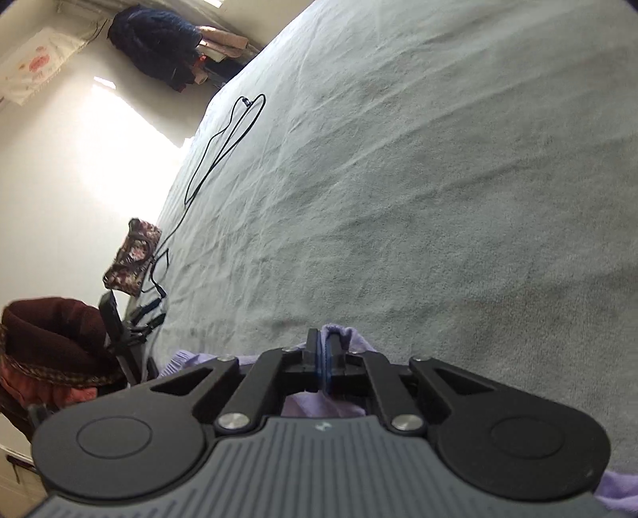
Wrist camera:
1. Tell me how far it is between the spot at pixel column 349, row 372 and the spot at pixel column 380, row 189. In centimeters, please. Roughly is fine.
approx 14 centimeters
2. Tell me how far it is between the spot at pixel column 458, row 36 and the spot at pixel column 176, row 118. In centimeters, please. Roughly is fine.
approx 236 centimeters
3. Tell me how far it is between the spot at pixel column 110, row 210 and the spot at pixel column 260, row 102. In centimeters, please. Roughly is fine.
approx 150 centimeters
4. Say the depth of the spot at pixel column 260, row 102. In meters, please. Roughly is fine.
Approximately 0.61 meters.
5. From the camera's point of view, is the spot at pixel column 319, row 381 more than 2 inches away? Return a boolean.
True
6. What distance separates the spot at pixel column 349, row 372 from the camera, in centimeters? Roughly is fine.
It's 10 centimeters away.
